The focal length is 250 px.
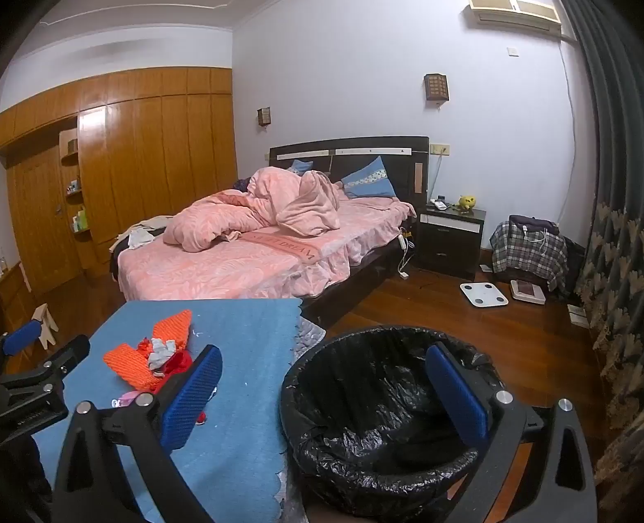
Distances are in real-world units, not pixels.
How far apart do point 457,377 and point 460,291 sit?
1.694 m

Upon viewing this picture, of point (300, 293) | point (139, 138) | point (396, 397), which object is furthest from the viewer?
point (139, 138)

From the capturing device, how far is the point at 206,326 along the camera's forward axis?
0.529 metres

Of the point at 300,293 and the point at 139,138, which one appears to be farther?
the point at 139,138

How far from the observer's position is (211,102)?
2.874 meters

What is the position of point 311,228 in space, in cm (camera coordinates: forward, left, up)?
(124.3, 5.4, 16.6)

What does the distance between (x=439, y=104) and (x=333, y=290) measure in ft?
5.782

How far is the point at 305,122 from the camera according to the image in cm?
252.8

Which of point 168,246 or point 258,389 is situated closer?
point 258,389

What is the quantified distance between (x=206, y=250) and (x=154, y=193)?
232.6 cm

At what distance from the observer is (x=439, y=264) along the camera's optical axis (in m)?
1.748

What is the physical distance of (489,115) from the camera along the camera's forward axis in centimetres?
140.3

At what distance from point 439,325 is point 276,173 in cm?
130.5

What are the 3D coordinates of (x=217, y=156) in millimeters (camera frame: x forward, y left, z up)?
(3255, 1523, 1558)

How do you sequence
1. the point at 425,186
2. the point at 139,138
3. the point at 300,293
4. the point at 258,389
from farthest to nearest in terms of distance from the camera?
the point at 139,138 → the point at 425,186 → the point at 300,293 → the point at 258,389

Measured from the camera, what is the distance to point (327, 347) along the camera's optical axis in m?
0.436

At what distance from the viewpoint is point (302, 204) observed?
4.091 feet

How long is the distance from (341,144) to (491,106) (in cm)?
147.2

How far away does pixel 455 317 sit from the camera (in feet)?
4.204

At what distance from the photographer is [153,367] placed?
30.9cm

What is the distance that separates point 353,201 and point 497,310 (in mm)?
1315

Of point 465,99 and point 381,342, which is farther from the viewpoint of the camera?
point 465,99

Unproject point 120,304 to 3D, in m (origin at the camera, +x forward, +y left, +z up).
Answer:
(1.660, 1.767, -0.349)
